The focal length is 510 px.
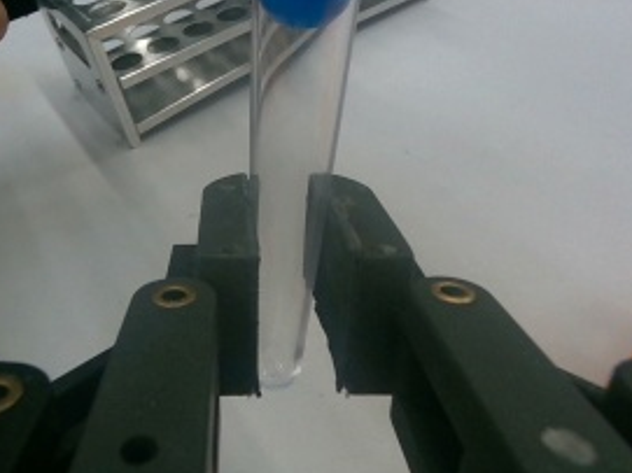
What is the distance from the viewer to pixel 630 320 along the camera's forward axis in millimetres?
195

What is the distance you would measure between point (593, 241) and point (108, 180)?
0.755 feet

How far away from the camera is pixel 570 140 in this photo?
0.261 metres

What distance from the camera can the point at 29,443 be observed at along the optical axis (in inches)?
1.94

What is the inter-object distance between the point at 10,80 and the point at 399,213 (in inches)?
12.05

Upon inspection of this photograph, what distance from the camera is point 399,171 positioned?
0.254 meters

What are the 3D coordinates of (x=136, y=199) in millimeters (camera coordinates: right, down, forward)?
(-93, -19, 253)

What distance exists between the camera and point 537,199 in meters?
0.237

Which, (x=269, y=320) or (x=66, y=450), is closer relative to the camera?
(x=66, y=450)

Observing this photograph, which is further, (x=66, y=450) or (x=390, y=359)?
(x=390, y=359)

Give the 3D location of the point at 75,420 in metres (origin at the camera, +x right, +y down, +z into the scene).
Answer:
(-0.031, 0.024, 0.063)

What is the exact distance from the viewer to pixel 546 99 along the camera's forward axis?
0.933ft

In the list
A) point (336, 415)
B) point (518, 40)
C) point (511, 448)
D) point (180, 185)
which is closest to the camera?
point (511, 448)

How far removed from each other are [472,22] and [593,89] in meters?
0.096

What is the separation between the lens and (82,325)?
204mm

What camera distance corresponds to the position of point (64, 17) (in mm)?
250

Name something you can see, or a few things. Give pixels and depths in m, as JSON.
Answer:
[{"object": "metal rack", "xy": [199, 24], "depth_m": 0.285}, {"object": "tube", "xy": [295, 178], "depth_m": 0.073}]

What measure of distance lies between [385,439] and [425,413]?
0.104 m
